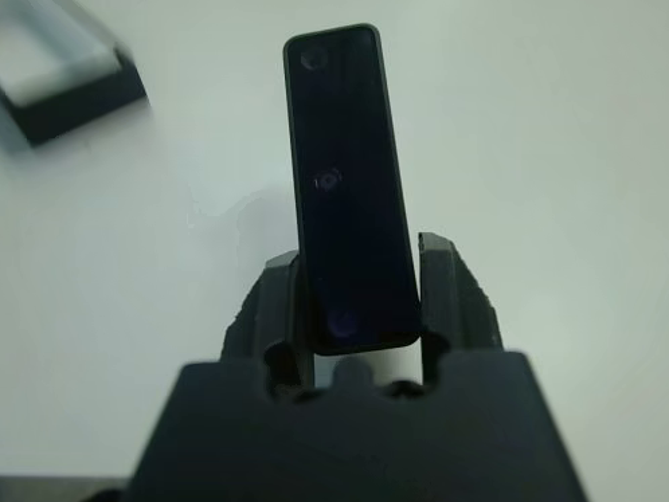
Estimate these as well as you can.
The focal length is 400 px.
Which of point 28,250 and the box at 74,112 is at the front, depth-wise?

Of point 28,250 and the box at 74,112, the shallower in depth is point 28,250.

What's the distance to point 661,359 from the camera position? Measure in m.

The estimated depth of point 661,359 from the camera is 0.131m.

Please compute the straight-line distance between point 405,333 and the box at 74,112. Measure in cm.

Measured point to point, point 405,333 and the box at 74,112 are 17.5cm apart.

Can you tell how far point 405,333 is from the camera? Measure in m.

Point 405,333 has a depth from the camera of 0.098m.

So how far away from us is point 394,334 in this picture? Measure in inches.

From the lens, point 394,334 is about 3.9in away.

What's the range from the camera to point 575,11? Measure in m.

The range from the camera to point 575,11 is 0.263m.

